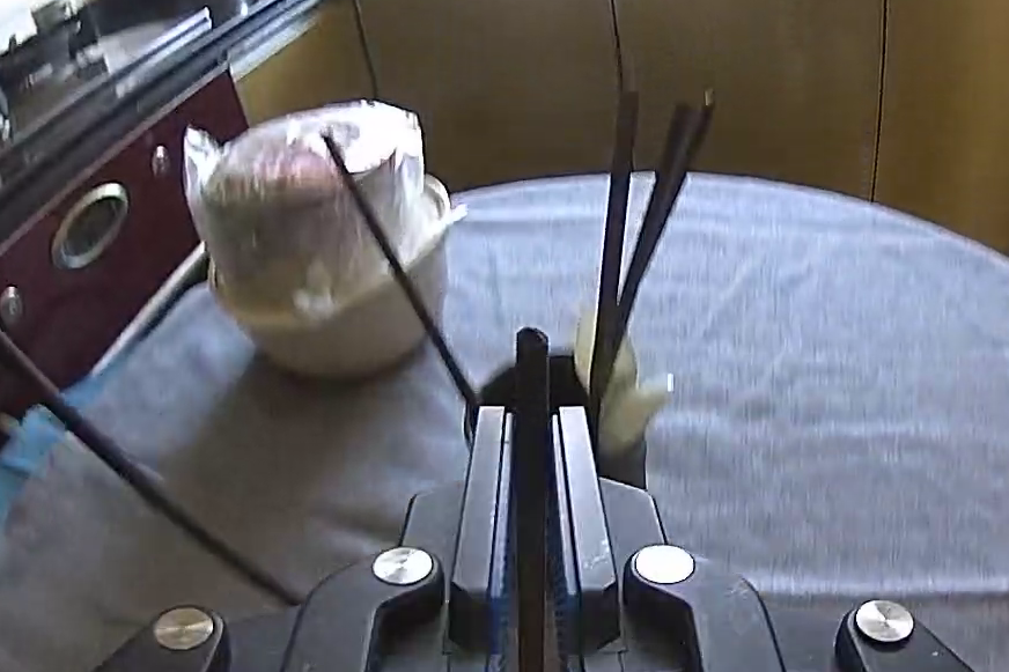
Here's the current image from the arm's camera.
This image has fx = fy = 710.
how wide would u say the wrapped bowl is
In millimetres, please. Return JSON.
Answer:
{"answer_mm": 156}
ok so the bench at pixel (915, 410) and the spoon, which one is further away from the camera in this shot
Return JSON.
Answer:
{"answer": "bench"}
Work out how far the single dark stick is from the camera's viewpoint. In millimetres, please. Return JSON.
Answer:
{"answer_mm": 130}
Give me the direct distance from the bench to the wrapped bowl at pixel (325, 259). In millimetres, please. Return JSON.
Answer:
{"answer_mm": 377}
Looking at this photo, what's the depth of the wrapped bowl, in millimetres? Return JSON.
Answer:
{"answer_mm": 427}
